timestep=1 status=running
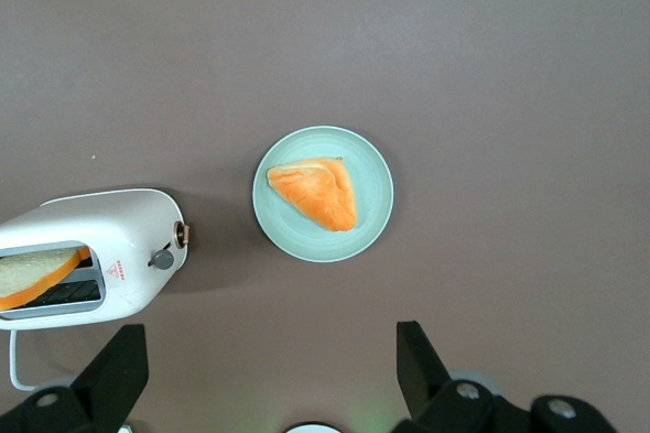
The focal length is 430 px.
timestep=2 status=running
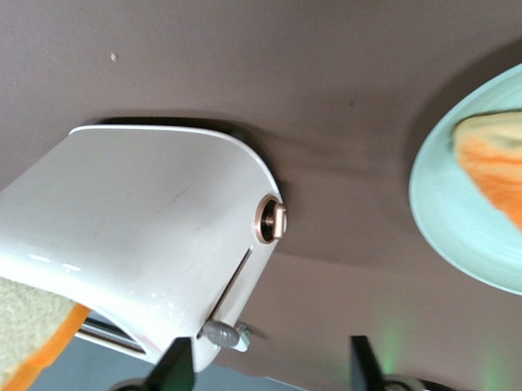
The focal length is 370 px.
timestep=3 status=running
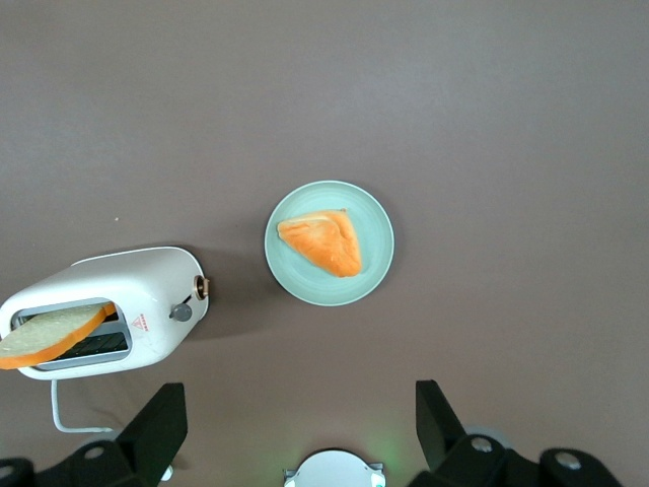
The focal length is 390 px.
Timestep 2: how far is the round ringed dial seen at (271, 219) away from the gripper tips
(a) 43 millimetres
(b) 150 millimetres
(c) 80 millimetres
b
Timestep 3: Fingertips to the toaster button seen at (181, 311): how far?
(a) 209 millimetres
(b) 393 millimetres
b
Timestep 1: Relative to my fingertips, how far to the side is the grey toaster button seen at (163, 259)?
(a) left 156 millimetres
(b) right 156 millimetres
a
